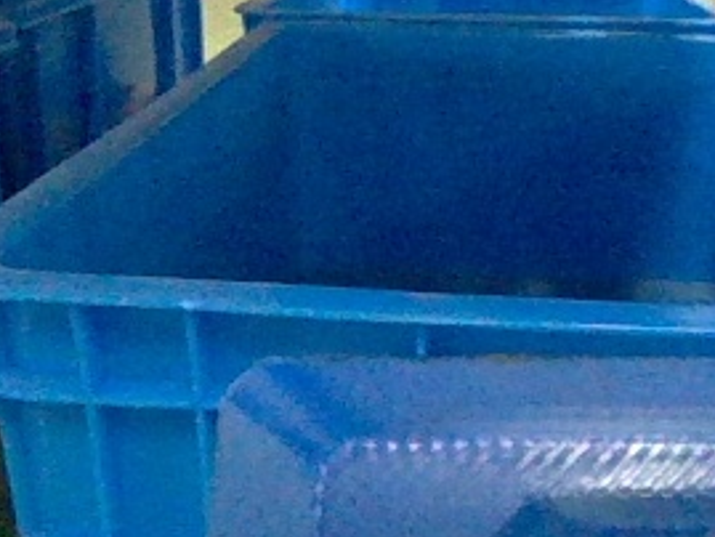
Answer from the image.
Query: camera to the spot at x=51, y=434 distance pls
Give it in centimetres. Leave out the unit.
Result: 27.2
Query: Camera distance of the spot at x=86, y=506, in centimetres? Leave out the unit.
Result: 27.9
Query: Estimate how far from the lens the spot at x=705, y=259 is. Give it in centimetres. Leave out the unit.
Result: 65.4
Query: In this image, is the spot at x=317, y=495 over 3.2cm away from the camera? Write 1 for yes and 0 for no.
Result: 1
